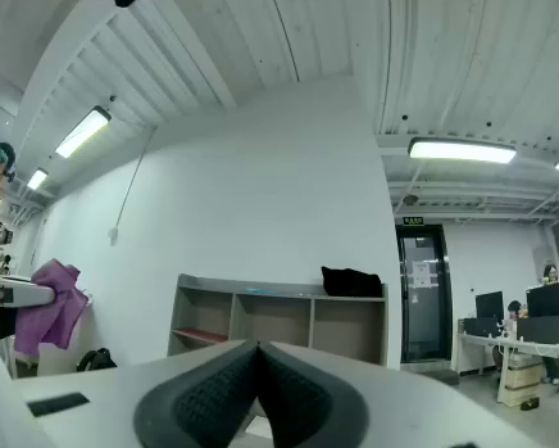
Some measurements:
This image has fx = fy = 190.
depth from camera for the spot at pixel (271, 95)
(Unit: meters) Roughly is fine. About 1.43m.
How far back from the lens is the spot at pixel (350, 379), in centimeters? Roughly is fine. The spot at pixel (350, 379) sits about 6cm away.
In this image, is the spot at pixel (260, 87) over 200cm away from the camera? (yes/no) No.
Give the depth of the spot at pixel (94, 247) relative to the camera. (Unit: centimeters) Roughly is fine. Roughly 134cm from the viewpoint.
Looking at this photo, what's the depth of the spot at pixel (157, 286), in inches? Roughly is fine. It's about 39in away.
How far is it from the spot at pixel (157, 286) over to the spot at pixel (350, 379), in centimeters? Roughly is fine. Roughly 124cm in a straight line.
